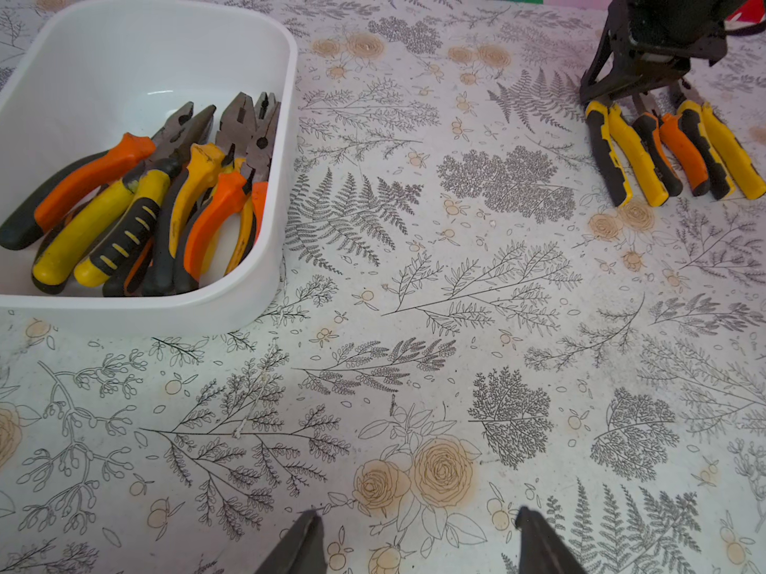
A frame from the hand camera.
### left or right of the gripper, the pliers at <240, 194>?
It's left for the pliers at <240, 194>.

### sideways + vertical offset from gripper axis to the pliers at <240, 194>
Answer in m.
The gripper should go 0.125 m left and 0.056 m up.

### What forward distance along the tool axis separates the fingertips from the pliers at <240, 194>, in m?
Still 0.179 m.

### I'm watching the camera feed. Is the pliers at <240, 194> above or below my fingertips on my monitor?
The pliers at <240, 194> appears above the fingertips in the photo.

